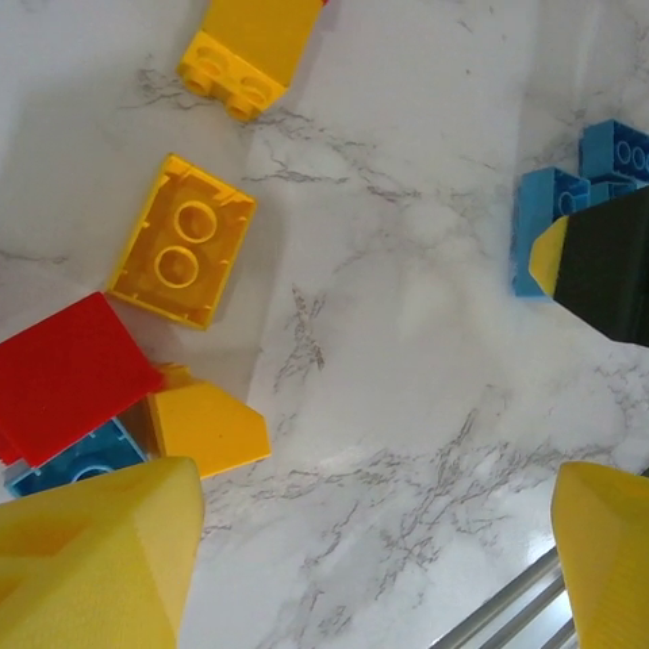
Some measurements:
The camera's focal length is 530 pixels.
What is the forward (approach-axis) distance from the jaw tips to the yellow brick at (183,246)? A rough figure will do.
0.09m ahead.
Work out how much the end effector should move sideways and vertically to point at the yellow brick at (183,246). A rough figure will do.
The offset is 0.06m left and 0.01m up.
